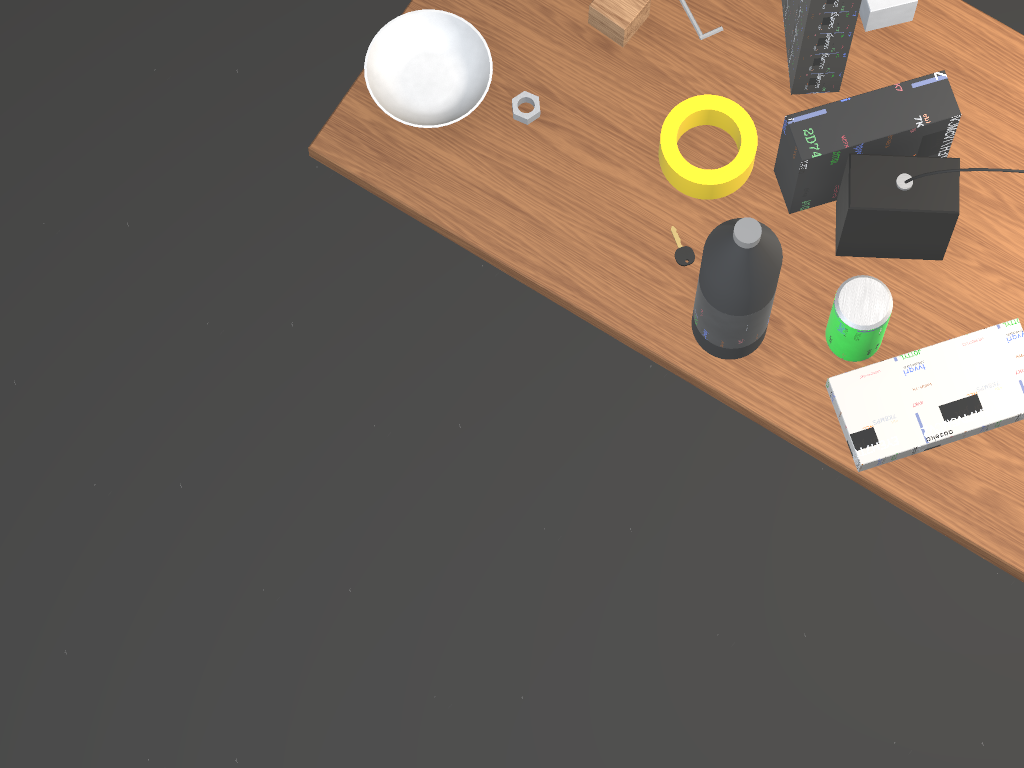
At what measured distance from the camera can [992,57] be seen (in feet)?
13.31

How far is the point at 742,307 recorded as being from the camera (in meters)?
3.76

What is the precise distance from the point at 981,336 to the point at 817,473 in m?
0.69

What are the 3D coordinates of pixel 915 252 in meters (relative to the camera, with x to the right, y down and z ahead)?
(0.470, -0.153, 3.954)

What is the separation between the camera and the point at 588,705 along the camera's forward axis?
4.47 m

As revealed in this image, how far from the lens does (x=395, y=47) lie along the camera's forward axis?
4.04 m

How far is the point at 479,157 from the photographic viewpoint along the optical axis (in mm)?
4015

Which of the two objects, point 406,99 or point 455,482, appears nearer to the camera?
point 406,99

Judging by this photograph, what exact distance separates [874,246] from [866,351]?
0.422ft

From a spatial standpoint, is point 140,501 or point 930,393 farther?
point 140,501

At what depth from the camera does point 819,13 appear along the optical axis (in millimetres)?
3819

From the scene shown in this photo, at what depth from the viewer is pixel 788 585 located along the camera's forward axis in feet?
14.84

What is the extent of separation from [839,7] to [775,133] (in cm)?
25.9

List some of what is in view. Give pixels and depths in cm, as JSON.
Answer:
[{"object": "bottle", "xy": [736, 288], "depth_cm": 371.4}, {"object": "box", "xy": [931, 395], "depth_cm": 389.6}]

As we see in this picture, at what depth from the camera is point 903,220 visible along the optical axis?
385.6 centimetres

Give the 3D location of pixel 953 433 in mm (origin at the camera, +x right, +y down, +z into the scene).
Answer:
(505, 57, 3882)

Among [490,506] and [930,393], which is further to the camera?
[490,506]

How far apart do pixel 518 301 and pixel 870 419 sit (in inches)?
34.36
